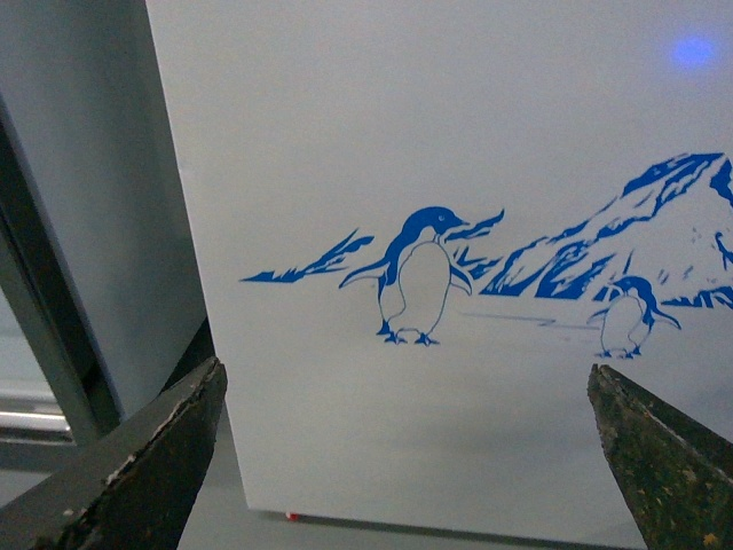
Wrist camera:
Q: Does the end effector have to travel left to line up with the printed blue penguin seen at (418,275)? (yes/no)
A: no
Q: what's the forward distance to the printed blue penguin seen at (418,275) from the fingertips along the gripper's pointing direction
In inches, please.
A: 7.6
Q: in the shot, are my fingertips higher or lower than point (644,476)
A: higher
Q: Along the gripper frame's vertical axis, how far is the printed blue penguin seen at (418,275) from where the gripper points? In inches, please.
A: down: 3.2
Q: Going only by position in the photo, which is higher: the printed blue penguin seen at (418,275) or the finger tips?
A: the printed blue penguin seen at (418,275)
